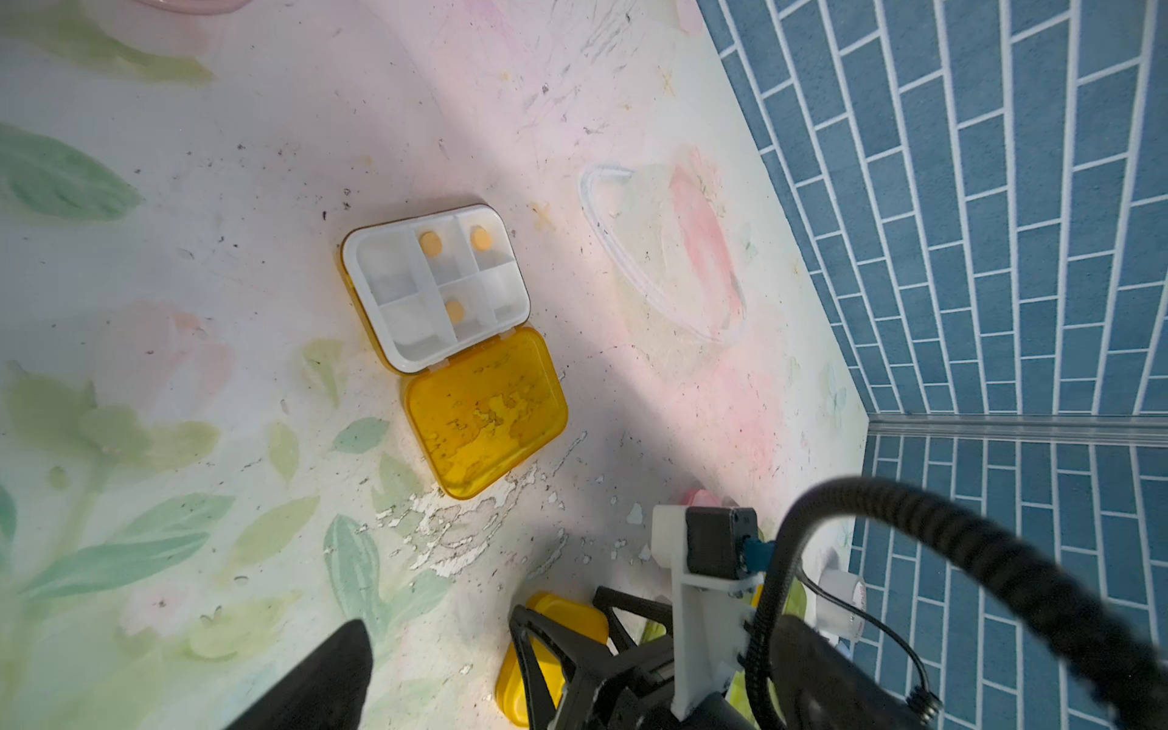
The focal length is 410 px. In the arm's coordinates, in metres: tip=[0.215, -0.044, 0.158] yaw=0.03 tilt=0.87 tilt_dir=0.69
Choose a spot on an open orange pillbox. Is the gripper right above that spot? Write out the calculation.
Open orange pillbox: pixel (405, 317)
Spot straight below the gripper: (365, 505)
Error right in the image ≈ 0.015 m
Error up in the image ≈ 0.088 m
Image right, in the arm's axes = (cos(yaw), sin(yaw)) = (cos(0.03), sin(0.03)) = (1.000, 0.030)
Image up, in the arm's axes = (-sin(yaw), cos(yaw)) = (-0.030, 1.000)
Move = error right · image right + error up · image up = 0.015 · (1.000, 0.030) + 0.088 · (-0.030, 1.000) = (0.012, 0.088) m
New position = tip + move = (0.215, -0.044) + (0.012, 0.088) = (0.227, 0.044) m
Distance to move = √(0.012² + 0.088²) = 0.089 m
Lined up (within 0.02 m)? 0.089 ≥ 0.02, so no
